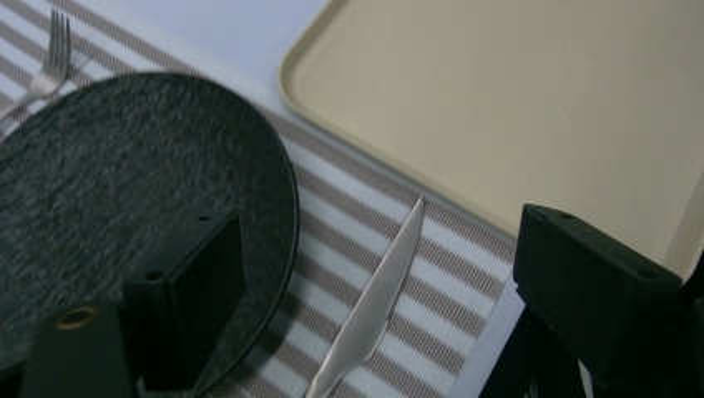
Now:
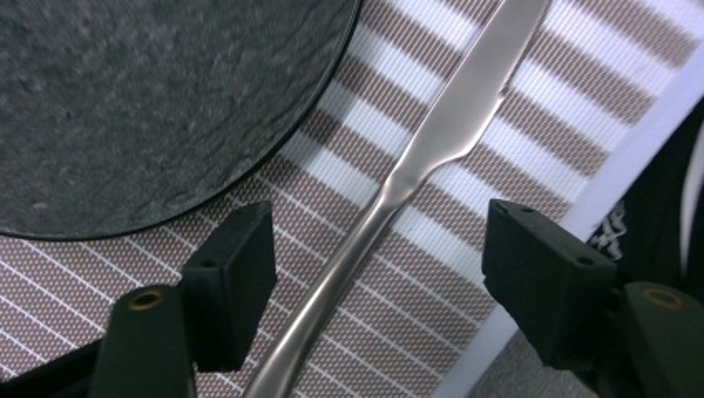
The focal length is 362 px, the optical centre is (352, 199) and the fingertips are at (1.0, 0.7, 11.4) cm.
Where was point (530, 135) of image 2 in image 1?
[410, 345]
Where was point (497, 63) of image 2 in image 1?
[383, 298]
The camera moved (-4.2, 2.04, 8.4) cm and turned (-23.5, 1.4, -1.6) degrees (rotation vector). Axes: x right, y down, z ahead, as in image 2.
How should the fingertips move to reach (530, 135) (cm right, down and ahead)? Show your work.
In image 1: (410, 345)
Lens distortion: small
Corrected for the turn = (410, 345) rotated by (23.5, -1.4, 1.6) degrees = (395, 190)
Shift in x = 395 − 530 = -135 px
Pixels from centre = 395 − 352 = 43 px
Depth = (focal length × move right − pixels from centre × move ahead) / shift = (362 × (-4.2) − 43 × 8.4) / (-135) = (-1520.4 − 361.2) / (-135) = -1881.6 / (-135) = 13.9 cm
Right of the camera = (x − centre x) × depth / focal length = (530 − 352) × 13.9 / 362 = 6.8 cm
Down from the camera = (y − centre y) × depth / focal length = (135 − 199) × 13.9 / 362 = -2.5 cm
From the fingertips = (right, down, depth) − fingertips = (6.8, -2.5, 13.9) − (1.0, 0.7, 11.4) = (5.8, -3.2, 2.5) cm
Is that point where the fingertips would close? no
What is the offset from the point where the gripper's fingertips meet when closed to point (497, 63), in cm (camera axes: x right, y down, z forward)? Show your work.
In image 1: (383, 298)
Lens distortion: small
Corrected for the turn = (383, 298) rotated by (23.5, -1.4, 1.6) degrees = (373, 147)
Shift in x = 373 − 497 = -124 px
Pixels from centre = 373 − 352 = 21 px
Depth = (focal length × move right − pixels from centre × move ahead) / shift = (362 × (-4.2) − 21 × 8.4) / (-124) = (-1520.4 − 176.4) / (-124) = -1696.8 / (-124) = 13.7 cm
Right of the camera = (x − centre x) × depth / focal length = (497 − 352) × 13.7 / 362 = 5.5 cm
Down from the camera = (y − centre y) × depth / focal length = (63 − 199) × 13.7 / 362 = -5.1 cm
From the fingertips = (right, down, depth) − fingertips = (5.5, -5.1, 13.7) − (1.0, 0.7, 11.4) = (4.5, -5.8, 2.3) cm
Is that point where the fingertips would close? no
